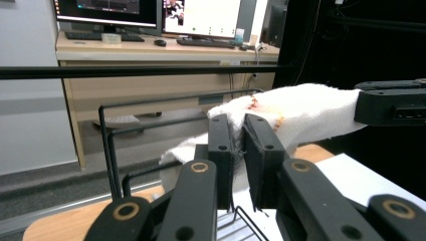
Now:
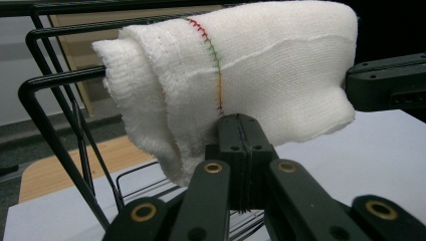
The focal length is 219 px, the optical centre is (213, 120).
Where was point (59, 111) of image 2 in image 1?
[52, 164]
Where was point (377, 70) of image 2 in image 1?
moved
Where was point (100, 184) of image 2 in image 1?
out of view
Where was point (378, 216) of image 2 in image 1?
on the gripper
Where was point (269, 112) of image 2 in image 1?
hidden
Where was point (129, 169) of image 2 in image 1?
hidden
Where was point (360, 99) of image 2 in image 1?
moved
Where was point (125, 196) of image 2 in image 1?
out of view
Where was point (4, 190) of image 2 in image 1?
out of view
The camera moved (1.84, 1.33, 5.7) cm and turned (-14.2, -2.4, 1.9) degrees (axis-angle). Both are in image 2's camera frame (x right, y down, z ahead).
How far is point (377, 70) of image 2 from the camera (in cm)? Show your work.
Same point in image 1: it moved, so can't triangulate
Depth by eye ≈ 12.6 cm
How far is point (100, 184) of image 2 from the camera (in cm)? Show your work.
Same point in image 1: out of view, so can't triangulate
Depth by eye ≈ 33.7 cm
